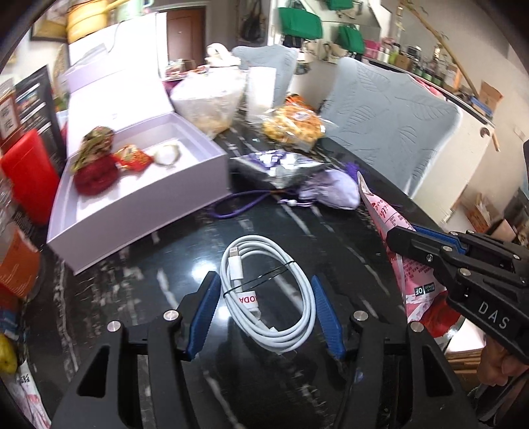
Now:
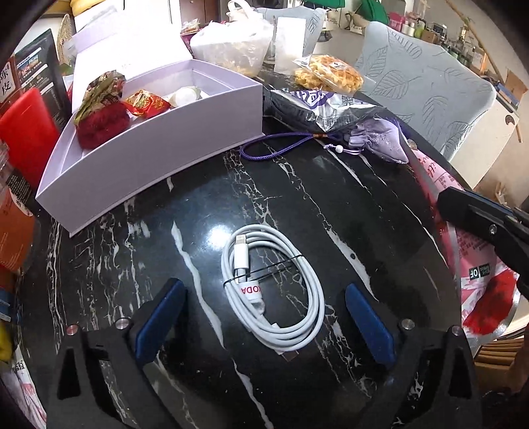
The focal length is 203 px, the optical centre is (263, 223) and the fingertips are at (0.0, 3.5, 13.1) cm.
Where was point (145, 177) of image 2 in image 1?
[136, 230]
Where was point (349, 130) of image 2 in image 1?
[302, 184]
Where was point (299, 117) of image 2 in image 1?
[257, 179]
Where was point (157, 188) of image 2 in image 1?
[146, 240]
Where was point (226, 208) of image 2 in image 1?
[200, 258]
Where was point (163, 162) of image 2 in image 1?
[150, 219]
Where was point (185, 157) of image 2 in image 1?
[167, 215]
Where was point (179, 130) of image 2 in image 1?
[162, 195]
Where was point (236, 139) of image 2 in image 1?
[207, 199]
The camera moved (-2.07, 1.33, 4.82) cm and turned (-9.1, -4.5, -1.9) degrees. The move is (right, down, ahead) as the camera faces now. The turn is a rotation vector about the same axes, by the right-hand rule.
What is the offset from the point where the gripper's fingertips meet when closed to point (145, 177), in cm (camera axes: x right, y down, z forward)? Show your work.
In image 1: (136, 230)
Lens distortion: too large to triangulate
Depth by eye: about 15.1 cm
Right of the camera: about -10.2 cm
Down from the camera: about -4.0 cm
Offset = (right, down, depth) - fingertips = (-10.2, -4.0, 15.1) - (0.0, 3.5, 13.1) = (-10.2, -7.5, 2.0) cm
Would closing now pinch that exact spot? no
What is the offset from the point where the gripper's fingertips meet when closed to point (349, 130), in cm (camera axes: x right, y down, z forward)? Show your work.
In image 1: (302, 184)
Lens distortion: too large to triangulate
Depth by eye: about 17.7 cm
Right of the camera: about 8.8 cm
Down from the camera: about -9.5 cm
Offset = (right, down, depth) - fingertips = (8.8, -9.5, 17.7) - (0.0, 3.5, 13.1) = (8.8, -13.0, 4.6) cm
Would closing now pinch that exact spot? no
